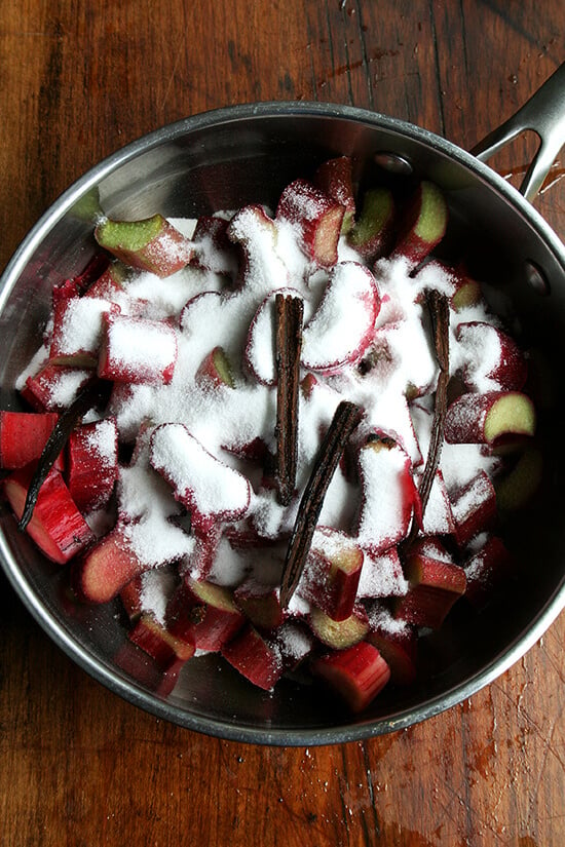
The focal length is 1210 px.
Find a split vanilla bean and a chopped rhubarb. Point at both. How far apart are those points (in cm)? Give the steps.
Split vanilla bean: at (440, 401), depth ≈ 53.7 cm
Chopped rhubarb: at (384, 495), depth ≈ 50.7 cm
Difference across the image ≈ 4.8 cm
Depth difference = 53.7 − 50.7 = 3.0 cm
Distance = √(difference across the image² + depth difference²) = √(4.8² + 3.0²) = 5.7 cm
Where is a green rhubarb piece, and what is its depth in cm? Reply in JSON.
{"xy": [128, 233], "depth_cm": 53.3}
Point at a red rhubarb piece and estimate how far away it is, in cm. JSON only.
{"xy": [429, 587], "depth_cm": 51.9}
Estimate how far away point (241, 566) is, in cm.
53.2
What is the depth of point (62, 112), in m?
0.577
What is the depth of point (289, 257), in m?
0.544
